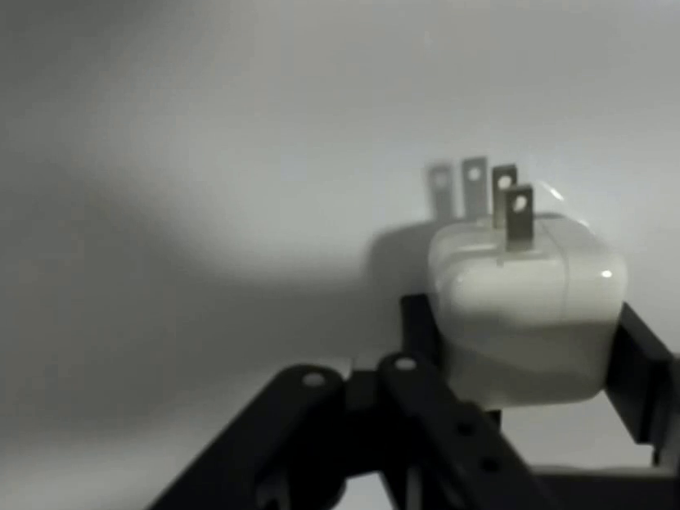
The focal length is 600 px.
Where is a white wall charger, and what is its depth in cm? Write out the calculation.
Position in the image: (526, 273)
Endpoints: (518, 185), (539, 404)
Apparent size = √((539 − 518)² + (404 − 185)²) = 220 px
Real size ≈ 5.6 cm
Depth = focal length × real size ÷ apparent size = 600 × 5.6 ÷ 220 = 15.3 cm
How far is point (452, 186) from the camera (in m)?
0.160
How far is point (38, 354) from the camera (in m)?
0.161
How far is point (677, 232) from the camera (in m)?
0.179
